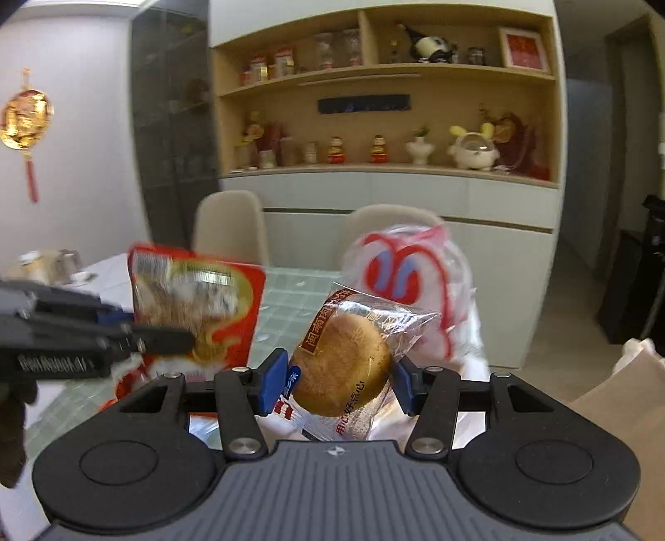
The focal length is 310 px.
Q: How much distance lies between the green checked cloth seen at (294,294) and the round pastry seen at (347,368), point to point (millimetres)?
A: 574 millimetres
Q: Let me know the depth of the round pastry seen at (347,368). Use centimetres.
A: 12.0 centimetres
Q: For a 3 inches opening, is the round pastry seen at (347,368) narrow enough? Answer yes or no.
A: Yes
